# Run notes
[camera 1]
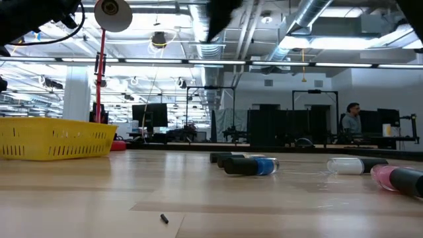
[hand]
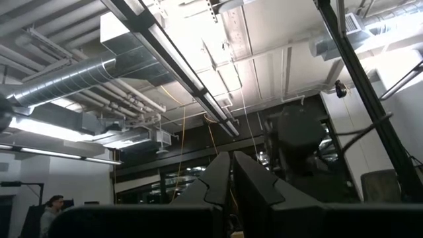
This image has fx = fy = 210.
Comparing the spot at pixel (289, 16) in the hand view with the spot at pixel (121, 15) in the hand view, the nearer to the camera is the spot at pixel (121, 15) in the hand view.
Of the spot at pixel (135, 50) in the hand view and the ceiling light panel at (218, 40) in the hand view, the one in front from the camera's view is the spot at pixel (135, 50) in the hand view.
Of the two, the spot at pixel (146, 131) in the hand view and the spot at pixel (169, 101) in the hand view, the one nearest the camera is the spot at pixel (169, 101) in the hand view.
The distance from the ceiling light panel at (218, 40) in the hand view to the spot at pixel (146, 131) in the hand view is 2.7 meters.
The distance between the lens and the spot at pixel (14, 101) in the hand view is 2.7 meters.
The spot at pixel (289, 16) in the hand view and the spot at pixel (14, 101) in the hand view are 3.6 meters apart.
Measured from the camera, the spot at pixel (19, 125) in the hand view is 3.0 meters away.
